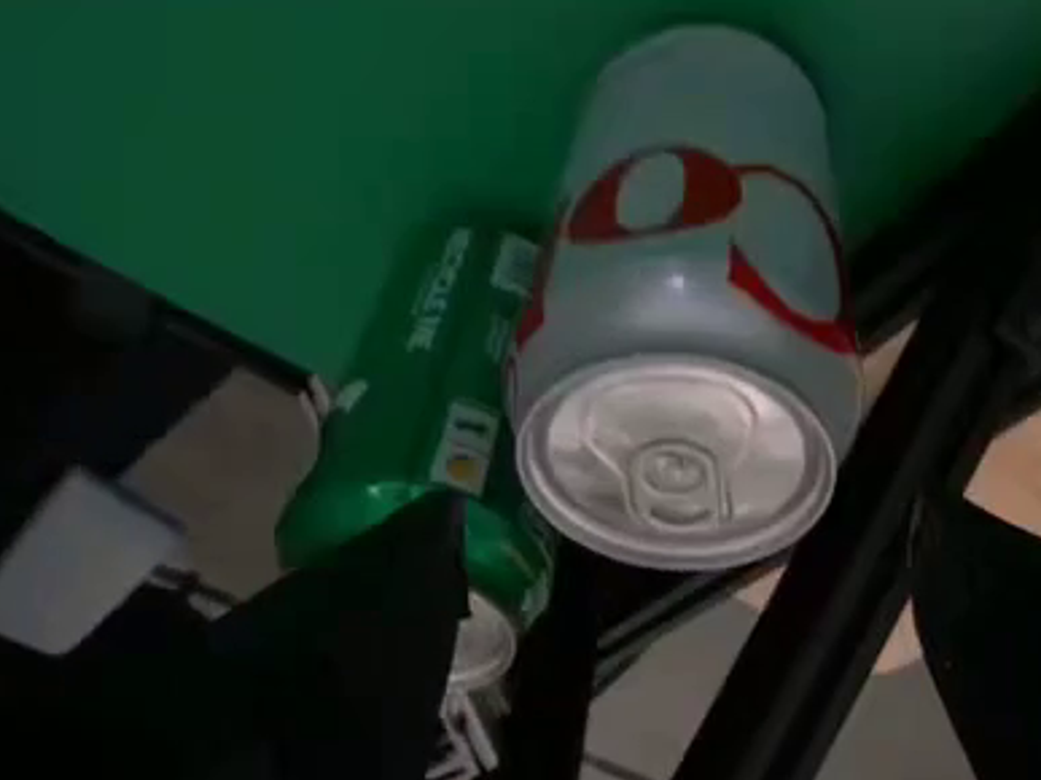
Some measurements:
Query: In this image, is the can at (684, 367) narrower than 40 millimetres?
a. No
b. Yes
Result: a.
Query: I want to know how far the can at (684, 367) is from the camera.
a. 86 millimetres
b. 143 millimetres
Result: b.
